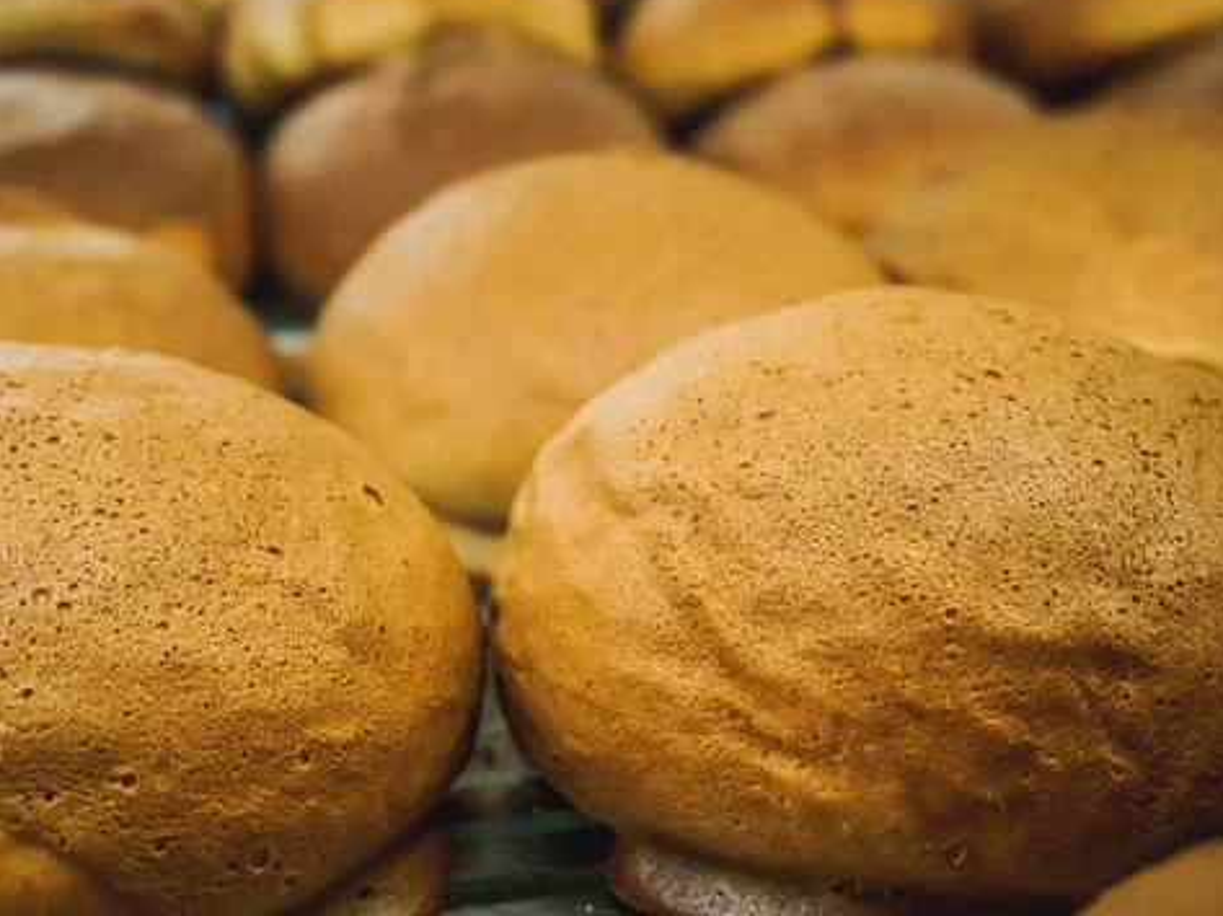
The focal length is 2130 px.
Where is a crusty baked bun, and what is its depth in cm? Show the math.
Pixel: (546, 306)
Endpoints: (314, 404), (789, 203)
Apparent size = sqrt((789 - 314)^2 + (404 - 203)^2) = 516 px
Physical size ≈ 9.8 cm
Depth = focal length * physical size / apparent size = 2130 * 9.8 / 516 = 40.5 cm
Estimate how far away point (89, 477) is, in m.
0.321
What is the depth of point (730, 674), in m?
0.318
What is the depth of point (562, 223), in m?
0.411
